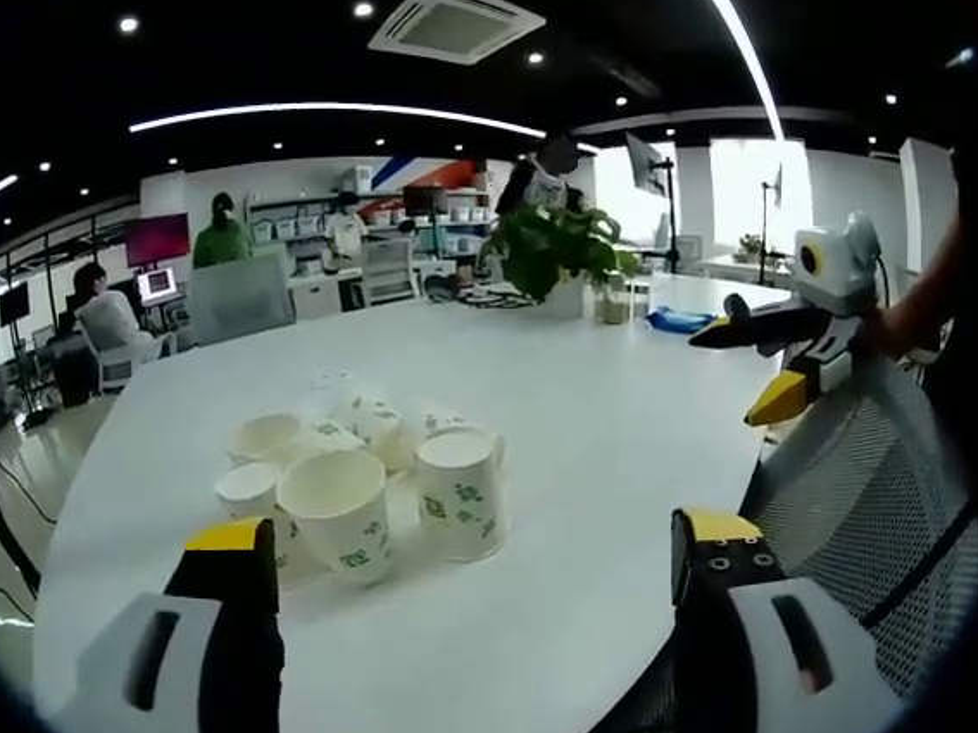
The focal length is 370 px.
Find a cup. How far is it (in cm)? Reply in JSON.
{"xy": [333, 492], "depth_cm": 21.6}
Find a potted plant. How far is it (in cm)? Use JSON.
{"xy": [552, 250], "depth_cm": 80.4}
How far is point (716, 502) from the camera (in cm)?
24.8
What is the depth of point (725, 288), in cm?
130.4
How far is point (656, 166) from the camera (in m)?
1.913
